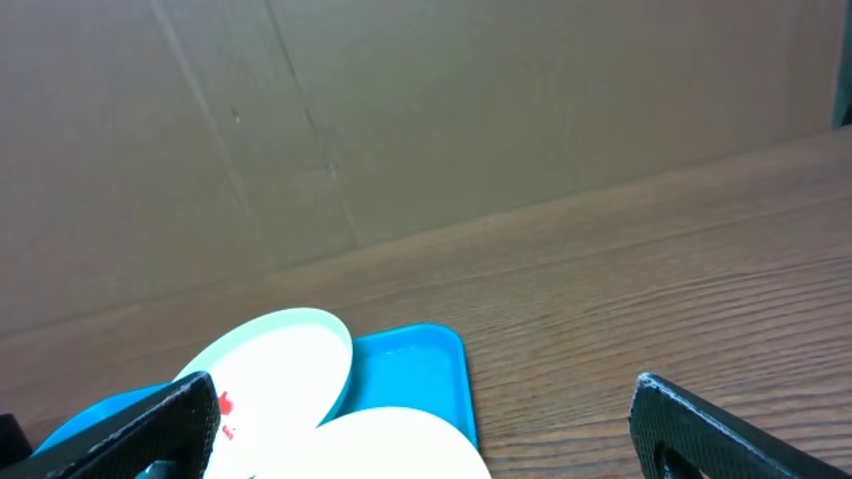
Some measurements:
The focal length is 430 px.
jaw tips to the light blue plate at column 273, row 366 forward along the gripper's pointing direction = 25.7 cm
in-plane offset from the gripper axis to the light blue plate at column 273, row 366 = 14.7 cm left and 21.7 cm down
